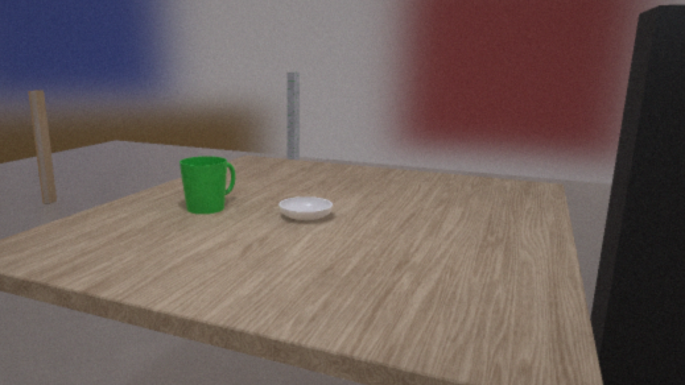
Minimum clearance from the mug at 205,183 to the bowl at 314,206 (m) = 0.114 m
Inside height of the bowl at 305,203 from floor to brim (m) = 0.023 m
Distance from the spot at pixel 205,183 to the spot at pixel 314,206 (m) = 0.214 m
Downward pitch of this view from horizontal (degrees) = 15 deg
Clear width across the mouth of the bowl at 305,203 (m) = 0.094 m
